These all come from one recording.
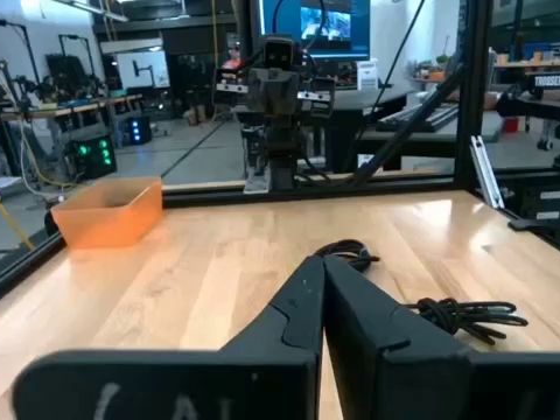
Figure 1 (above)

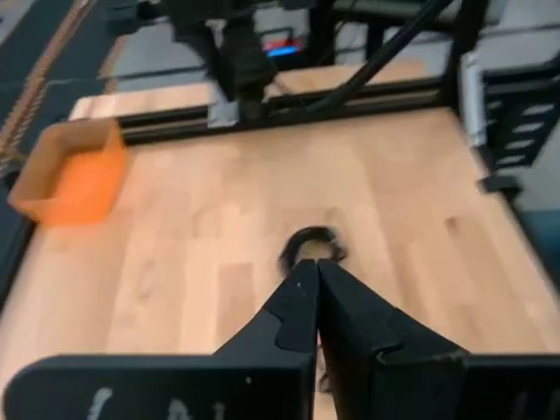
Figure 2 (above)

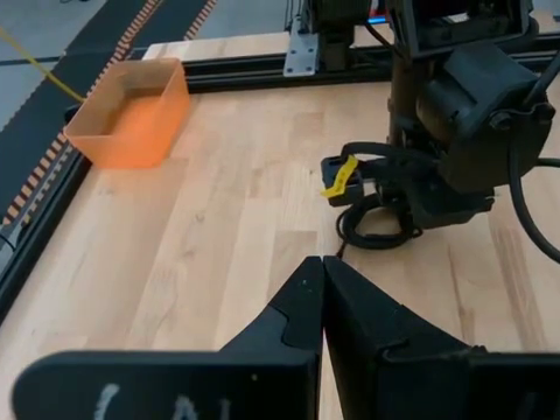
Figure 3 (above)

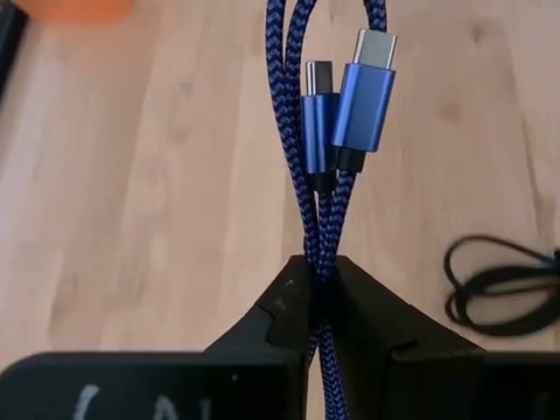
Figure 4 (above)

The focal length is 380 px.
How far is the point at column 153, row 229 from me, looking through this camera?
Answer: 31.5 cm
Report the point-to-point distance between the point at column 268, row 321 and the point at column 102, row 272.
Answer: 28.3 cm
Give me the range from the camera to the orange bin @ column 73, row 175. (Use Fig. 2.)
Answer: 66.8 cm
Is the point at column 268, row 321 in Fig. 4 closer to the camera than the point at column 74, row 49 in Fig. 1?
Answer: yes
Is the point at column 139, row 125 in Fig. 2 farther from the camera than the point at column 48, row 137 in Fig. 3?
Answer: no
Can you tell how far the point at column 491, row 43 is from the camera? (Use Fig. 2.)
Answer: 244.8 cm
